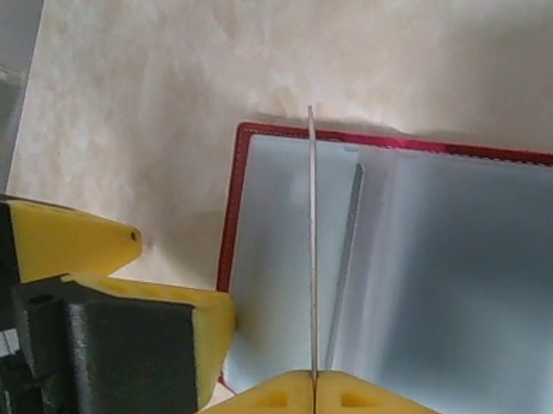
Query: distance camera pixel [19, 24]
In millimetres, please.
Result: 545 mm
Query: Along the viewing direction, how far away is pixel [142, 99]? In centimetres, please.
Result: 31.4 cm
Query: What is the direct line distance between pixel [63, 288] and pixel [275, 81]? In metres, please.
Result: 0.109 m
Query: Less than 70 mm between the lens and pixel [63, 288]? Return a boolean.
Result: false
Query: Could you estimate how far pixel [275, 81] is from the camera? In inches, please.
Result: 8.6 in
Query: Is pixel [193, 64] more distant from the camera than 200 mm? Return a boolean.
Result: true
